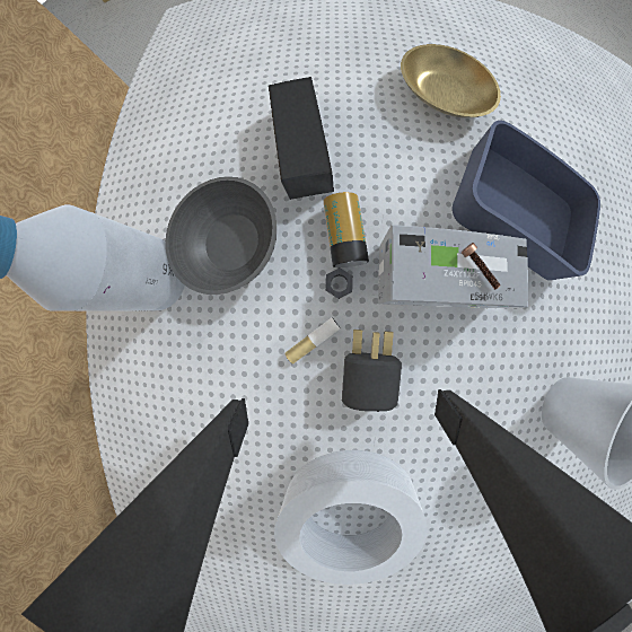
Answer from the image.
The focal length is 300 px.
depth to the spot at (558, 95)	19 cm
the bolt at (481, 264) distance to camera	15 cm
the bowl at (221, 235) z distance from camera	23 cm
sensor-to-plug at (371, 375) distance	18 cm
